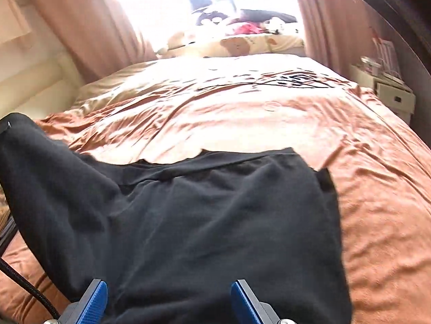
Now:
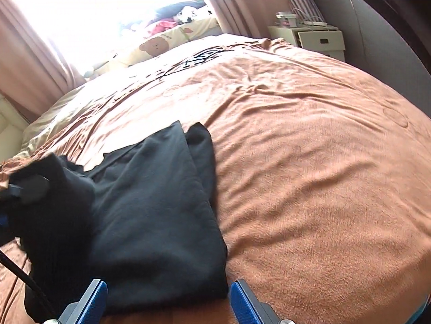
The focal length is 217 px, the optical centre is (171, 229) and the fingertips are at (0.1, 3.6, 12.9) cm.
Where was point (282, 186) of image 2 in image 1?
[385, 262]
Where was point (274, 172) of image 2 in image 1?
[381, 246]
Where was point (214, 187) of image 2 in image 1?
[340, 245]
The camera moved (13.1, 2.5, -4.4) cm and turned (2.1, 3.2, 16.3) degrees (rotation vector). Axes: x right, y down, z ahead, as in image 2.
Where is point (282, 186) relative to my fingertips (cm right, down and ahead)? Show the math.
In image 1: (385, 262)
Lens distortion: too large to triangulate
Depth ≈ 23.5 cm
Right of the camera ≈ 13.4 cm
Down from the camera ≈ -5.2 cm
Offset = (right, down, depth) - fingertips = (13.4, -5.2, 23.5) - (0.1, 3.6, 12.9) = (13.3, -8.8, 10.6) cm
Between the fingers? no
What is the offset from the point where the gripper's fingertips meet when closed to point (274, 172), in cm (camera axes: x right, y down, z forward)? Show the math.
In image 1: (381, 246)
Lens distortion: too large to triangulate
Depth ≈ 25.0 cm
Right of the camera ≈ 13.2 cm
Down from the camera ≈ -7.3 cm
Offset = (right, down, depth) - fingertips = (13.2, -7.3, 25.0) - (0.1, 3.6, 12.9) = (13.1, -10.9, 12.1) cm
Between the fingers? no
